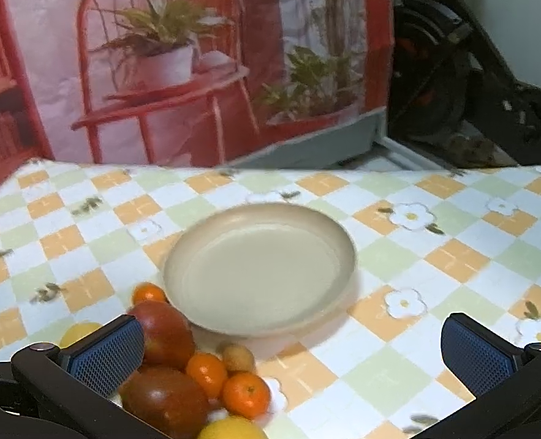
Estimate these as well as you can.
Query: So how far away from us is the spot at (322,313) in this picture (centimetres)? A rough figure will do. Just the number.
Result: 39
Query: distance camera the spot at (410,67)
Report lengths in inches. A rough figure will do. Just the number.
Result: 54
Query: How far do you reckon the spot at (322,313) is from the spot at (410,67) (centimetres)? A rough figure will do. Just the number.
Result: 122
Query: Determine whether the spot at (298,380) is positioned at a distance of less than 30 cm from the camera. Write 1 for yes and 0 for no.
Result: 0
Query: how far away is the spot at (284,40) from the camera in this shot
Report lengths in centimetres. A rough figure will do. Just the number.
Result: 115
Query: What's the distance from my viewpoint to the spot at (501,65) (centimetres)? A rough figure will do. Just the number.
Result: 107
